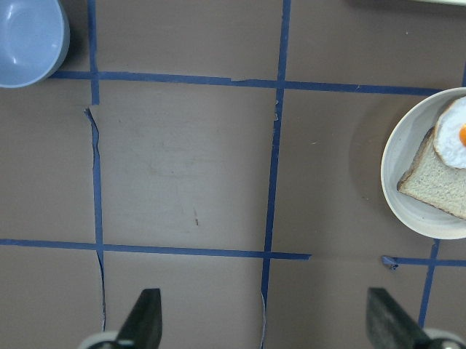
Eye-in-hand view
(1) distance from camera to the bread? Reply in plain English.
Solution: Looking through the camera, the bread is about 0.446 meters away.
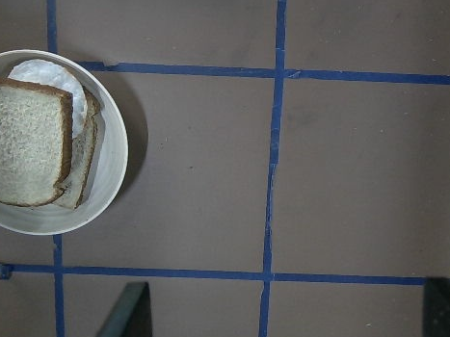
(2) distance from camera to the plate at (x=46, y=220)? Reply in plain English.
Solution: Looking through the camera, the plate at (x=46, y=220) is about 0.505 meters away.
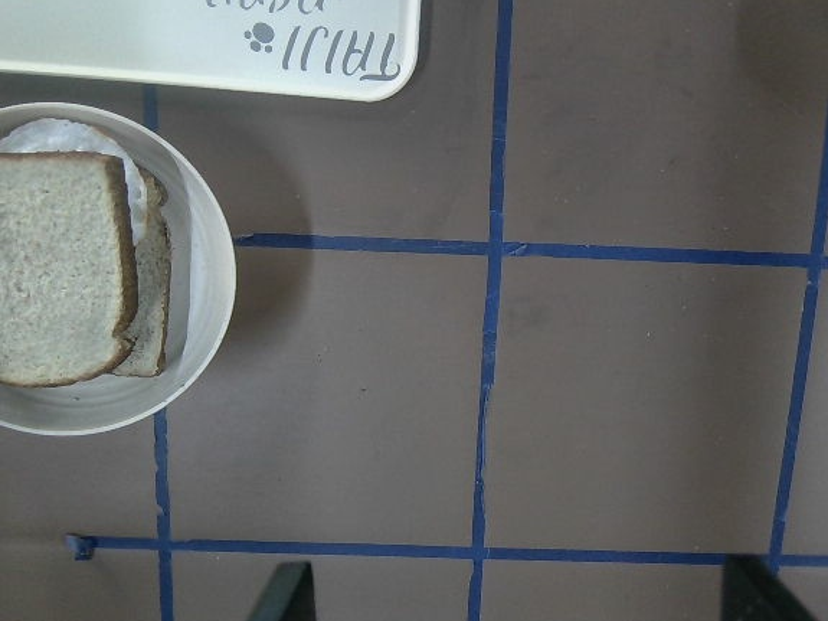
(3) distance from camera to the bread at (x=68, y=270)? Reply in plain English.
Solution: Looking through the camera, the bread at (x=68, y=270) is about 0.388 meters away.
